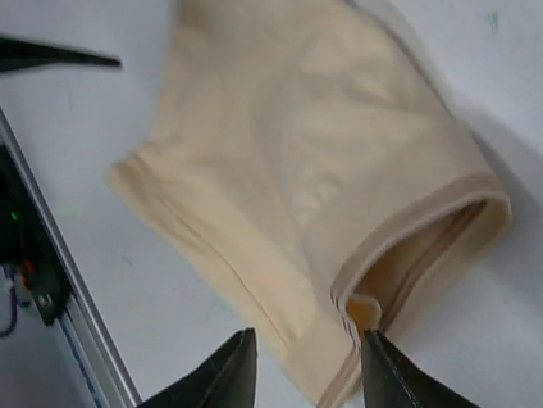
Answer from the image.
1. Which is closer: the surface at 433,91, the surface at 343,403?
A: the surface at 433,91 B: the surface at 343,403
A
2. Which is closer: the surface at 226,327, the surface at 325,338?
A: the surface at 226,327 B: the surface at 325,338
B
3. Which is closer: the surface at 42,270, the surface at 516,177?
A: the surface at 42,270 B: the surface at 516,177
B
